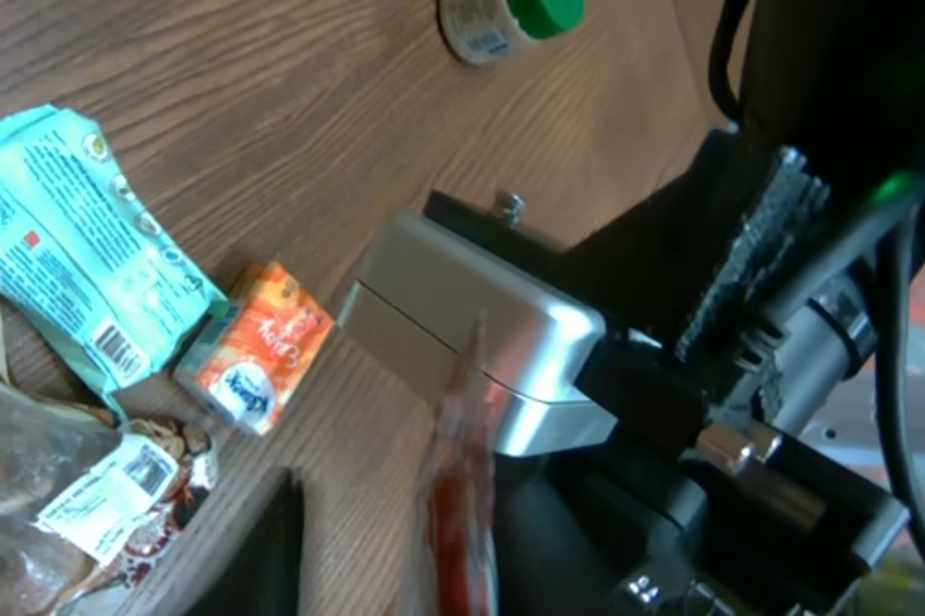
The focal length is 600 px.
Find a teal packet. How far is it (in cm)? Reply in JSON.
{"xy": [113, 294], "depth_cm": 25.5}
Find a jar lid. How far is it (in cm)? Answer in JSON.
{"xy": [555, 17], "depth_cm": 40.5}
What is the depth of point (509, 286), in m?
0.09
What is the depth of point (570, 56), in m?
0.58
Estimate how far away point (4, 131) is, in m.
0.23
